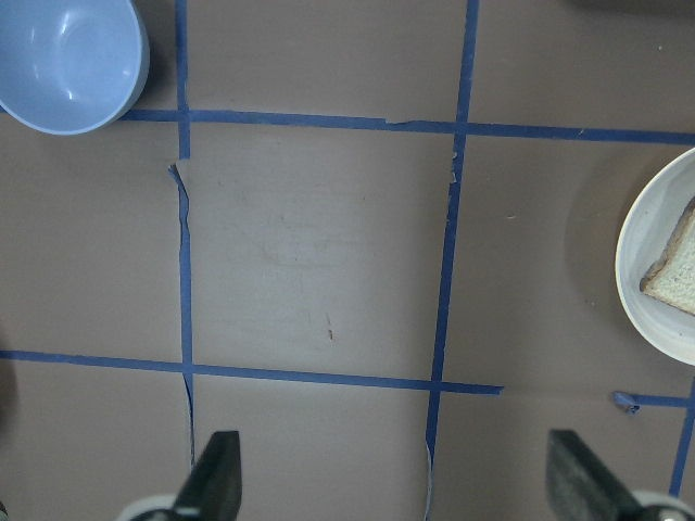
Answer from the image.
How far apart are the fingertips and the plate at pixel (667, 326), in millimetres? 393 mm
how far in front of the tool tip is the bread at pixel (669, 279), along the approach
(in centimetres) 27.2 cm
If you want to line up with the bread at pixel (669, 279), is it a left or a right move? Right
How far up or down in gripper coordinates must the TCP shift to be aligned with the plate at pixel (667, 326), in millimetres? Down 32 mm
